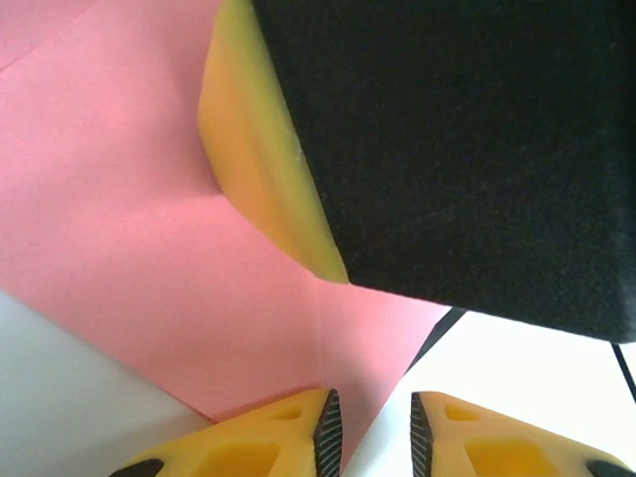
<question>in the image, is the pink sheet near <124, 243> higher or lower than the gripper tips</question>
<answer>Higher</answer>
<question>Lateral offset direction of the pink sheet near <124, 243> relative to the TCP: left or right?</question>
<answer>Left</answer>
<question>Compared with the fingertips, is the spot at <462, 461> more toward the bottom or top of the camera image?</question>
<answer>Bottom</answer>
